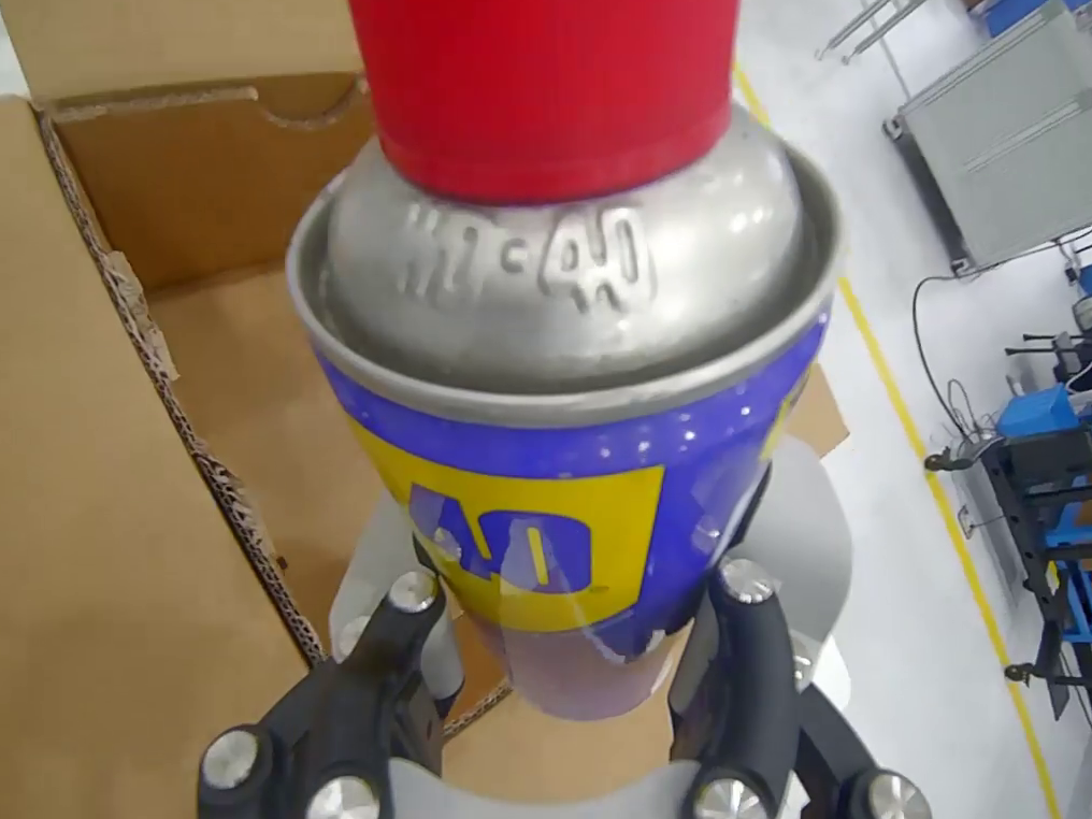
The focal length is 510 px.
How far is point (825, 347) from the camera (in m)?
1.880
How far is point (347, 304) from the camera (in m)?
0.059
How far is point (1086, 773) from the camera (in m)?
2.368
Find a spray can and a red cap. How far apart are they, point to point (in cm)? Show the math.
Spray can: pixel (577, 419), depth ~ 5.0 cm
Red cap: pixel (546, 43), depth ~ 4.0 cm
Offset in the image plane ~ 3.0 cm
Depth offset = 5.0 - 4.0 = 1.0 cm
Straight-line distance = sqrt(offset in the image plane**2 + depth offset**2) = sqrt(3.0**2 + 1.0**2) = 3.2 cm
